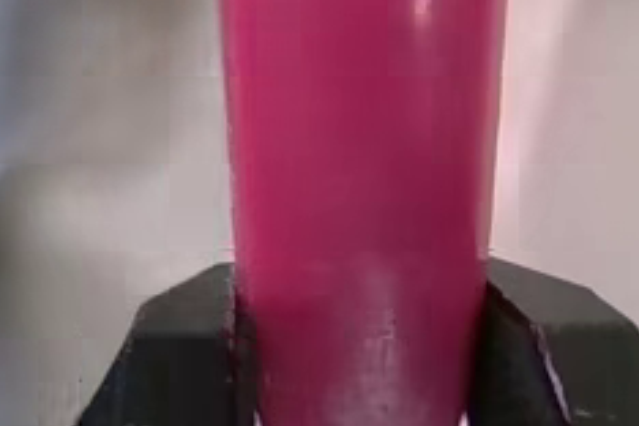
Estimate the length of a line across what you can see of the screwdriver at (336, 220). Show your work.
Physical span ~ 2.0 cm
Opposite edges: (236, 215), (487, 229)
Span in pixels = sqrt((487 - 236)**2 + (229 - 215)**2) = 251 px
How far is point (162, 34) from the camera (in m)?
0.120
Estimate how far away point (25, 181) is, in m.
0.132
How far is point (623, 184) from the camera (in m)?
0.108
